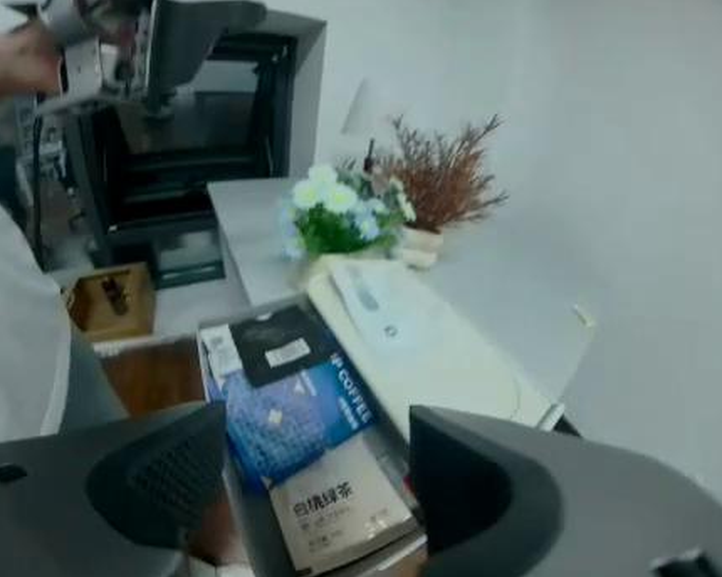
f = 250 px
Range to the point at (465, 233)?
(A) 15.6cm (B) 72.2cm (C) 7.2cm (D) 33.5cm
B
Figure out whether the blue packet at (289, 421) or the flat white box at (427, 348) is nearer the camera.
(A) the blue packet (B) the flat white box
A
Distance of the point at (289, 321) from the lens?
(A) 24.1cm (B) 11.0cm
A
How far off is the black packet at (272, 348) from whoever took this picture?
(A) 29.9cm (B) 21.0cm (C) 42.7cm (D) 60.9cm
B
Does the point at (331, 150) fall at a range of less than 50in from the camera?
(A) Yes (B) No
A
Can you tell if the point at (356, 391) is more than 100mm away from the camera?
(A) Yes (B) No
A
